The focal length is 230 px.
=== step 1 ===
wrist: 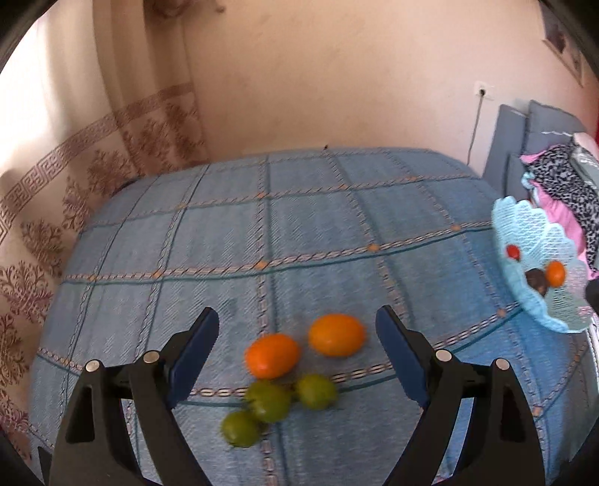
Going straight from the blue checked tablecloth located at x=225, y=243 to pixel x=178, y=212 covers 11.5 cm.
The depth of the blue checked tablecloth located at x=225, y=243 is 26.5 cm.
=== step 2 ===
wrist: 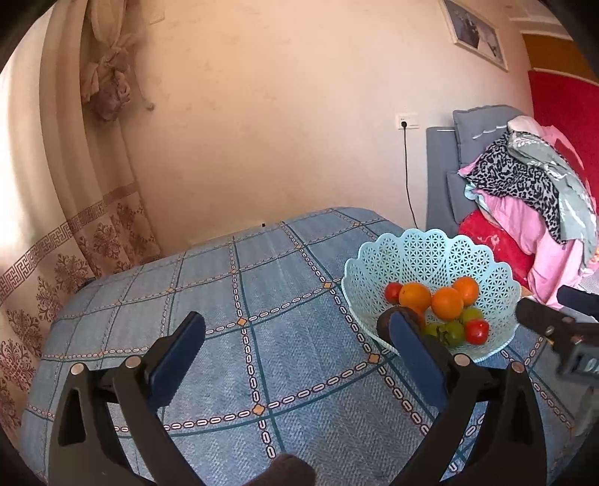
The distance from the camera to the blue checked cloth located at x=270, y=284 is 34.8 cm.
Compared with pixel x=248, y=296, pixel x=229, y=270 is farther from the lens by 7.5 cm.
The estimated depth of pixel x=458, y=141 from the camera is 109.1 cm.
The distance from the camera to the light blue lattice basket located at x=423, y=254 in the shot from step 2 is 29.5 cm.
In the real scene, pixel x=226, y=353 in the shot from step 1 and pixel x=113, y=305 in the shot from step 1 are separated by 15.9 cm, point to point.
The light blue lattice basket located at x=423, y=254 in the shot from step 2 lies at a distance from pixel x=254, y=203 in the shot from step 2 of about 95.6 cm.
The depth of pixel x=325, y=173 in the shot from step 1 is 37.3 cm.
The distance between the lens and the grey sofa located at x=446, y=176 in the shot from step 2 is 118.2 cm.
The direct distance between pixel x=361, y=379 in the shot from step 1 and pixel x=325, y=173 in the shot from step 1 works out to 31.6 cm.
